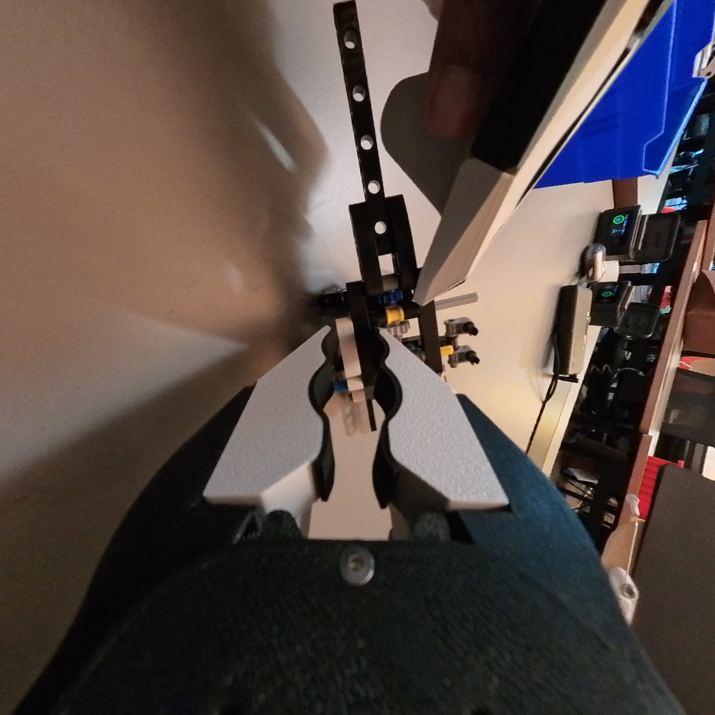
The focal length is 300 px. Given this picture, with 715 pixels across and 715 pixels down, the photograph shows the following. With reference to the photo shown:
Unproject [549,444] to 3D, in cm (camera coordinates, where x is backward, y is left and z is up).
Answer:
(-53.3, -34.0, -15.4)

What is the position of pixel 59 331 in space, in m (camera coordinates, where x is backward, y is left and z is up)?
(-0.107, 0.107, 0.009)

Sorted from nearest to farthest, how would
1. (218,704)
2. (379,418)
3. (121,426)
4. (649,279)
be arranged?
(218,704) → (121,426) → (379,418) → (649,279)

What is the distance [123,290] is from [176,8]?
0.355 ft

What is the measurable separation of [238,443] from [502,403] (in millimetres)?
364

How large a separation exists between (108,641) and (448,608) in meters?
0.049

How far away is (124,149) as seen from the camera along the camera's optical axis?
0.110m

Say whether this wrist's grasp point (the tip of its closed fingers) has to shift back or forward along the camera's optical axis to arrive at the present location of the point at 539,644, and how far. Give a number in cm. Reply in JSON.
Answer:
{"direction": "back", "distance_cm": 11.1}

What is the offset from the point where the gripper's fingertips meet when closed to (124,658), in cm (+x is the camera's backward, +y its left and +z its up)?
(11.2, 3.1, -5.5)

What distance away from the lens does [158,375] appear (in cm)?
12.9

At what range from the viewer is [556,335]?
44.1cm

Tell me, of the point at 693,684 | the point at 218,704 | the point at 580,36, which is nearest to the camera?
the point at 218,704

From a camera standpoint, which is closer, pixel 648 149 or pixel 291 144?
pixel 291 144

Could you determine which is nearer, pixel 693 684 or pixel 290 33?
pixel 290 33

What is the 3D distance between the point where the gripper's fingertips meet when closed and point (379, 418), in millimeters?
96

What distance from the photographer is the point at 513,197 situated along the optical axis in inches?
3.88

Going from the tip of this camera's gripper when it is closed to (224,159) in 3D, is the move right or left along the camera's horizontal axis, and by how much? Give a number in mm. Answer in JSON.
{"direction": "left", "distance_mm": 59}

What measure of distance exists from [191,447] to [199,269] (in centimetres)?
8.9

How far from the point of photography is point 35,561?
0.370 feet

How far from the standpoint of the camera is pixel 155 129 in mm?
115

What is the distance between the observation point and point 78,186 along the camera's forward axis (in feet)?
0.342

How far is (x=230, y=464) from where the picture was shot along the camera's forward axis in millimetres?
71

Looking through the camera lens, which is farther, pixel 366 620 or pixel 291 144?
pixel 291 144

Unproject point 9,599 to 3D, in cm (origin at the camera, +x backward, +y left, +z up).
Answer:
(-11.0, 12.7, -8.8)

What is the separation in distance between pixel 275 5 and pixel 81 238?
0.439 ft

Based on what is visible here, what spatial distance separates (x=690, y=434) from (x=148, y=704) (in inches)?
105.90

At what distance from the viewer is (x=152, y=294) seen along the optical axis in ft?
0.404
